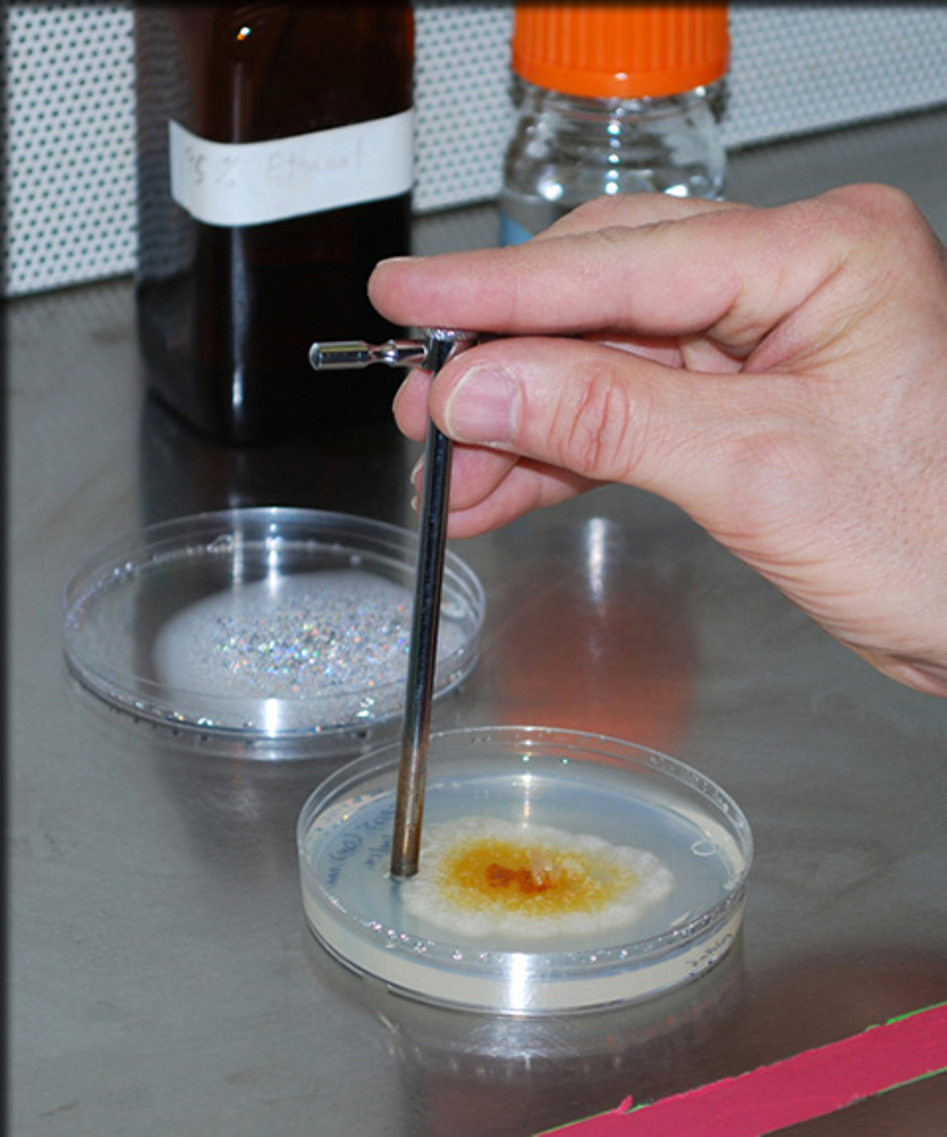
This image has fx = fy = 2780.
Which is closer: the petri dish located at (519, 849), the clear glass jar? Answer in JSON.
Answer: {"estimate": "petri dish"}
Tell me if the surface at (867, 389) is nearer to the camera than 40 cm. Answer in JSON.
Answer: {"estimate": false}
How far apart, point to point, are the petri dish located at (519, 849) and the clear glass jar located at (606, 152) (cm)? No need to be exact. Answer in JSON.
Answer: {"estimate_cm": 28}
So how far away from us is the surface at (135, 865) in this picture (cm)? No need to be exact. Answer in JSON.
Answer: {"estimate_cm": 55}
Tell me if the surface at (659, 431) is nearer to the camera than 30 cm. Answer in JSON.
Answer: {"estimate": false}
